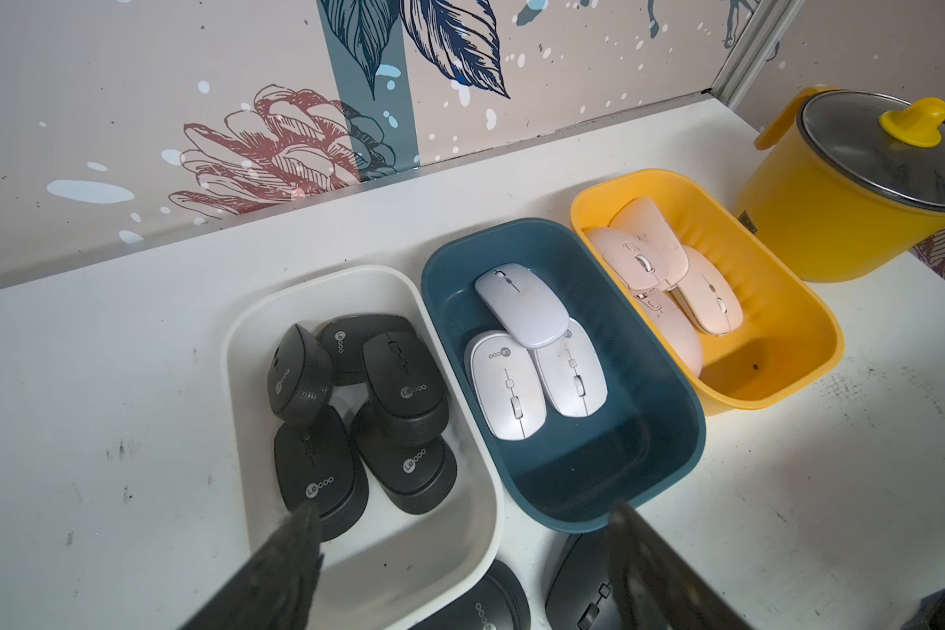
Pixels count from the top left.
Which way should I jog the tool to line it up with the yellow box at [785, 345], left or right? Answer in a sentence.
The answer is right.
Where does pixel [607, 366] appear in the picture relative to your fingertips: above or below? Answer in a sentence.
Pixel [607, 366] appears above the fingertips in the picture.
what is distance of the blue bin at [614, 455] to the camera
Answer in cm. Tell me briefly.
Depth: 31.3 cm.
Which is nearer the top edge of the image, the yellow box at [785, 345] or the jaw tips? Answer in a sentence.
The yellow box at [785, 345] is closer to the top edge than the jaw tips.
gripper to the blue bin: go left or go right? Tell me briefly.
Should be right.
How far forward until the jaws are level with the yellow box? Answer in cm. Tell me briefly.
About 23.8 cm.
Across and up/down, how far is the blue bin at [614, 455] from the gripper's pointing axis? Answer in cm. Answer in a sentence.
The sideways and vertical offset from the gripper's axis to the blue bin at [614, 455] is 13.4 cm to the right and 15.7 cm down.
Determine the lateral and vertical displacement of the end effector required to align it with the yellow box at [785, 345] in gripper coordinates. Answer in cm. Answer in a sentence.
Move the gripper 31.9 cm to the right and 9.8 cm down.
